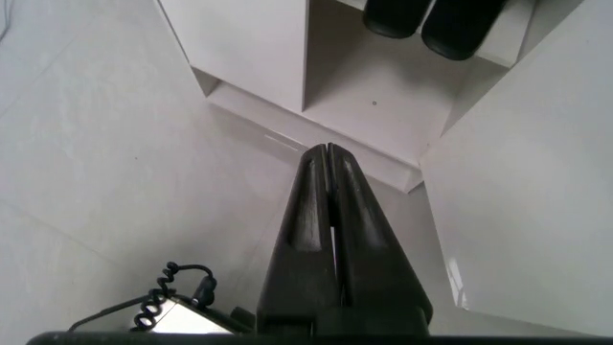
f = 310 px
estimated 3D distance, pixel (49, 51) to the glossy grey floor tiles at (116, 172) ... 45.5 cm
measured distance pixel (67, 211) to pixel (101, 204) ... 8.2 cm
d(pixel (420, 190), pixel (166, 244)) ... 58.7 cm
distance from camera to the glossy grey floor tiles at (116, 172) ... 73.3 cm
